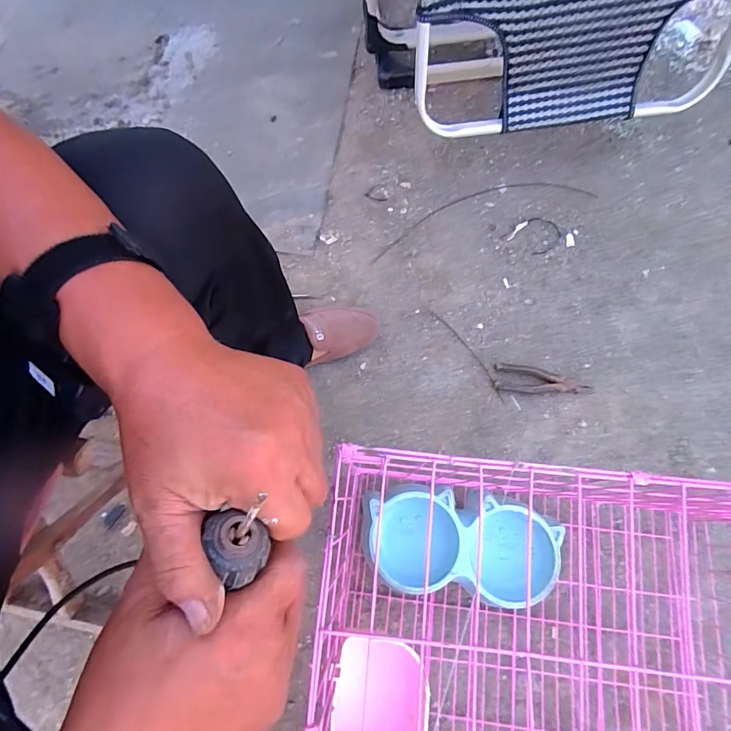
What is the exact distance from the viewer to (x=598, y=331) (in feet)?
2.532

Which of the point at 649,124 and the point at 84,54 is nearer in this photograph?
the point at 649,124

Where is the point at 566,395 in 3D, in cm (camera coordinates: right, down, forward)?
(34.0, 5.1, 73.7)

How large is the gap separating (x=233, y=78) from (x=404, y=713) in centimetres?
126.0

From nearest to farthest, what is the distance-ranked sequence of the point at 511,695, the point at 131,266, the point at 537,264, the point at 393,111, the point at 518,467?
the point at 131,266 < the point at 518,467 < the point at 511,695 < the point at 537,264 < the point at 393,111

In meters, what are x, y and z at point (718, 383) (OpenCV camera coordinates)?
(0.591, 0.030, 0.730)

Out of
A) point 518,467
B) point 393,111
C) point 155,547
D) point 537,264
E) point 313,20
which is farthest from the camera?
point 313,20

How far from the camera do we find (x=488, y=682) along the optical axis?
0.605 metres

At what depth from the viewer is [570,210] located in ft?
2.764

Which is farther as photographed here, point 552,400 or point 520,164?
point 520,164

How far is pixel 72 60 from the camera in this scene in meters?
1.049

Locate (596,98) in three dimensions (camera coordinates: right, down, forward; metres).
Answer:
(0.380, -0.438, 0.715)

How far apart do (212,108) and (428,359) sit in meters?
0.787

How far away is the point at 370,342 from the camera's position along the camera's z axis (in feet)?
2.553

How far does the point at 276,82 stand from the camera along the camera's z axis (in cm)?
102.5

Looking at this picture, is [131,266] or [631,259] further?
[631,259]

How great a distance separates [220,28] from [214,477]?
1.293 meters

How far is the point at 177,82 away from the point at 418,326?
0.849 m

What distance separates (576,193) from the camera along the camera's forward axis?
0.854 metres

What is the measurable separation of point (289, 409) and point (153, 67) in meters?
1.197

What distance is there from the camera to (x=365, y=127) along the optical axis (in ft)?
3.175

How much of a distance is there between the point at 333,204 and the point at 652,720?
0.985 m

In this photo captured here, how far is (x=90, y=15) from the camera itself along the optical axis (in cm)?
112.5
